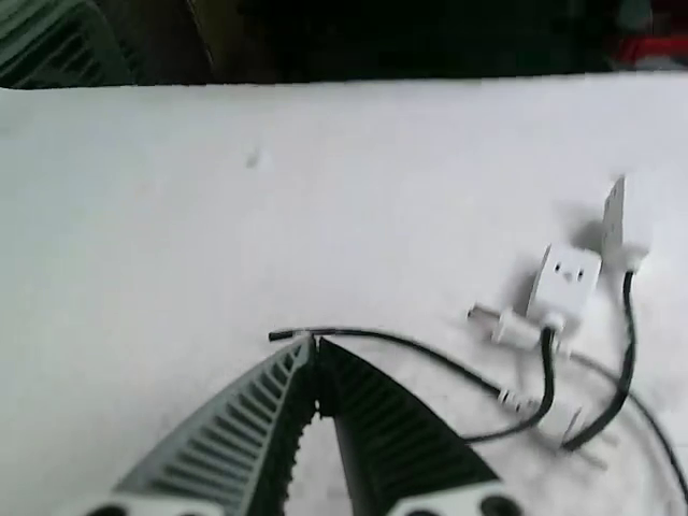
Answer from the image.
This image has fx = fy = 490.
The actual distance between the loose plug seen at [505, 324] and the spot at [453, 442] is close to 0.150 metres.
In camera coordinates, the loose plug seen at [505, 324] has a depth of 0.231 metres.
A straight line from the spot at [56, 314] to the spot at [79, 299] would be 0.012 metres long.
